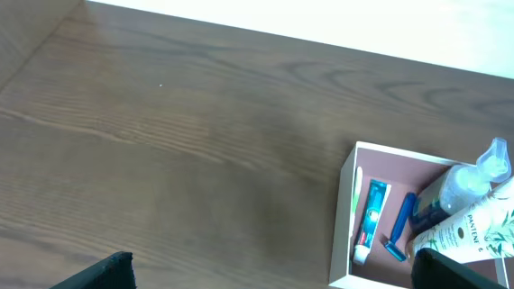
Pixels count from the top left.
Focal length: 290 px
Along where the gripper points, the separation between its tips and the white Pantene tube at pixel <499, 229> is 6 inches.
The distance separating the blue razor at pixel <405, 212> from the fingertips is 17 inches.
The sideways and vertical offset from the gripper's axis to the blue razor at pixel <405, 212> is 9 inches right and 8 inches down.
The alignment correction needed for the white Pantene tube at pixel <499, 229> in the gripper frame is 9 inches right and 4 inches down.
